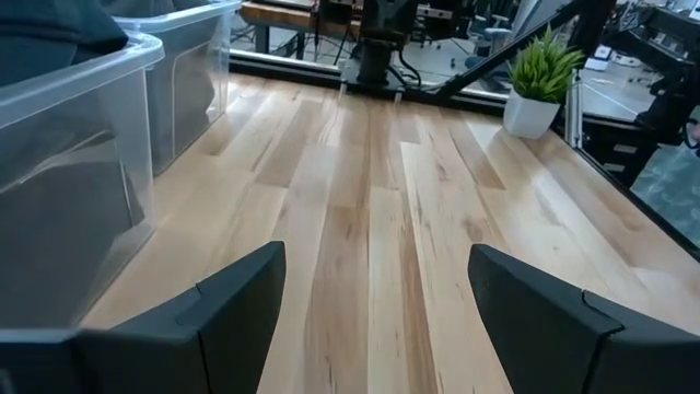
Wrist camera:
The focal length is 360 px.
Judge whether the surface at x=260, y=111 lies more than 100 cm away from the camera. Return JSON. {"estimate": false}
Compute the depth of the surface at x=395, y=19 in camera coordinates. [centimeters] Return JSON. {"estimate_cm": 44.9}
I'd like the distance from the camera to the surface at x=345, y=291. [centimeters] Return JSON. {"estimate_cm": 27.5}
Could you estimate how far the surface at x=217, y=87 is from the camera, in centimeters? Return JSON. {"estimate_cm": 47.6}
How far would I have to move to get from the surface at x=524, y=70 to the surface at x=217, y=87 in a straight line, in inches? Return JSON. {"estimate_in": 19.1}
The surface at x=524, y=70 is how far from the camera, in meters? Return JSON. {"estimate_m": 0.586}
